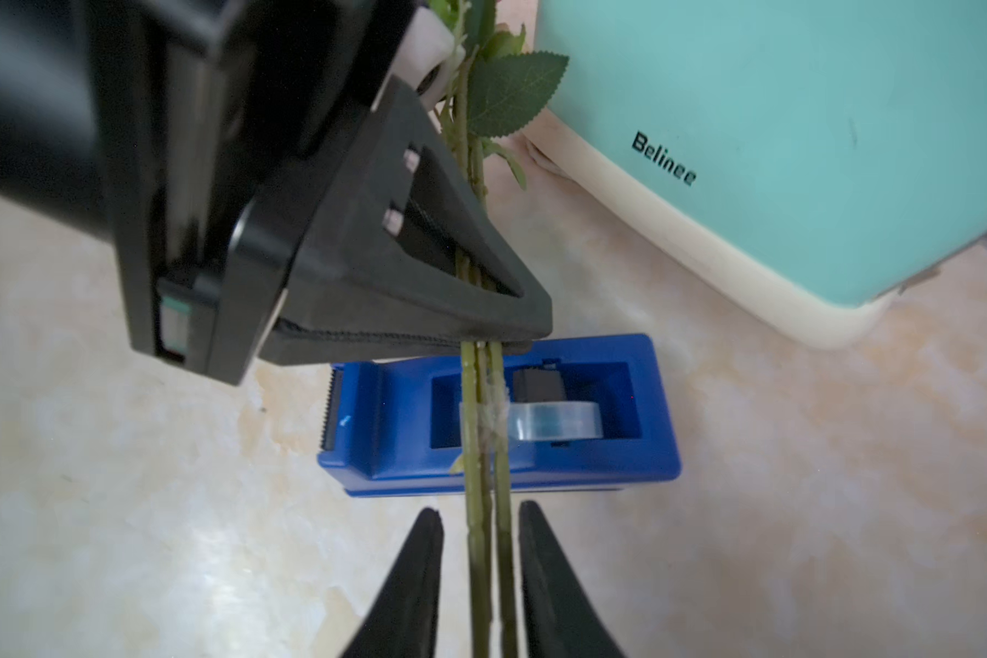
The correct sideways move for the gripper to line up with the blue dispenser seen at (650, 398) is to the right.
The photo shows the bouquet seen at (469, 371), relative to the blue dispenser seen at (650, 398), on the left.
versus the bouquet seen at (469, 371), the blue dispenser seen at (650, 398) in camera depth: farther
